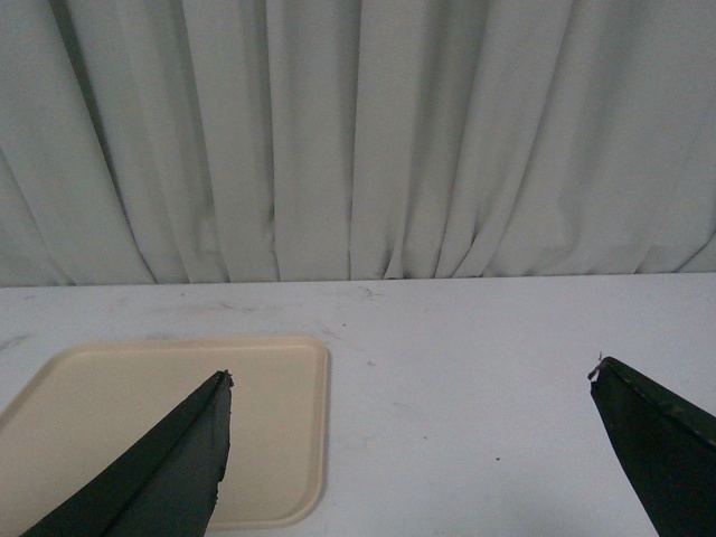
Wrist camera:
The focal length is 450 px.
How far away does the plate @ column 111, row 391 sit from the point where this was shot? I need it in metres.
The plate @ column 111, row 391 sits about 0.452 metres away.

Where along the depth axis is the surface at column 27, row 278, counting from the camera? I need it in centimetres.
61.9 centimetres from the camera.

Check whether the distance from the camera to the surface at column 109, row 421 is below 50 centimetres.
Yes.

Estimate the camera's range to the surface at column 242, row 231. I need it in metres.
That's 0.567 metres.

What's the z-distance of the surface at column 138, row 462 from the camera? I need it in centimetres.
Its depth is about 7.1 centimetres.

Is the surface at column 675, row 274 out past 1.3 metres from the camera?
No.

